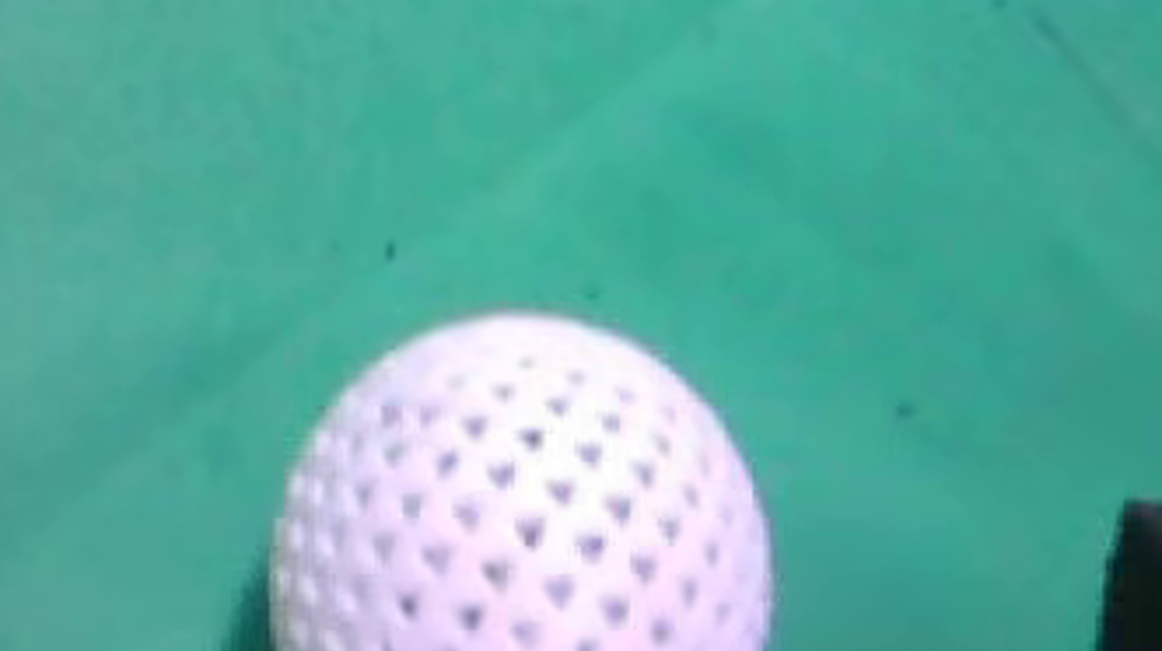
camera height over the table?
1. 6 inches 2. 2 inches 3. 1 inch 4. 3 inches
1.
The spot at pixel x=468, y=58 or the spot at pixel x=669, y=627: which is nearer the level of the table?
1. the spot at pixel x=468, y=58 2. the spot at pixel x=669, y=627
1.
